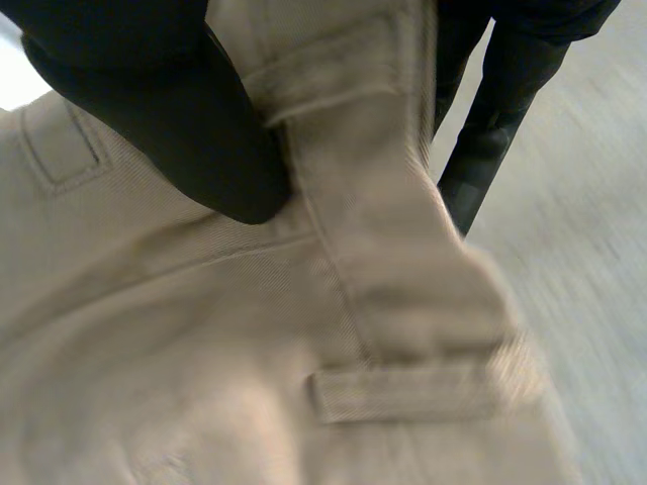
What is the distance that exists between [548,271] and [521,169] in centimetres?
17.0

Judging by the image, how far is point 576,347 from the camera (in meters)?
0.519

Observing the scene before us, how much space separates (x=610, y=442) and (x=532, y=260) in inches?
9.45

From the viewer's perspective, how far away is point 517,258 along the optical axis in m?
0.586

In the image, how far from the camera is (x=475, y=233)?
2.049 ft

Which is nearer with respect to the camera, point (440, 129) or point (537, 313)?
point (537, 313)

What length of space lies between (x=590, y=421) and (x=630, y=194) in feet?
1.024

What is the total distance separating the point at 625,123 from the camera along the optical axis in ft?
1.923

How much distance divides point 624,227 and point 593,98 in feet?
0.717

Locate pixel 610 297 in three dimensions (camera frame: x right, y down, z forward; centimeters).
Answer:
(38.4, 7.7, 52.2)

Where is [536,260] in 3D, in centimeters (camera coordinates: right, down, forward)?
(31.4, 3.0, 57.5)

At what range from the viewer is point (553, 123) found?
63.1cm

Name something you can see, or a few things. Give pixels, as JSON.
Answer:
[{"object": "waistband", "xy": [393, 253]}]

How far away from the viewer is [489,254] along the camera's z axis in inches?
23.71

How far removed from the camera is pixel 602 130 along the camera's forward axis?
597mm

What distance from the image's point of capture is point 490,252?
60.6 cm

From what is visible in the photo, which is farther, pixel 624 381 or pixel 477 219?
pixel 477 219
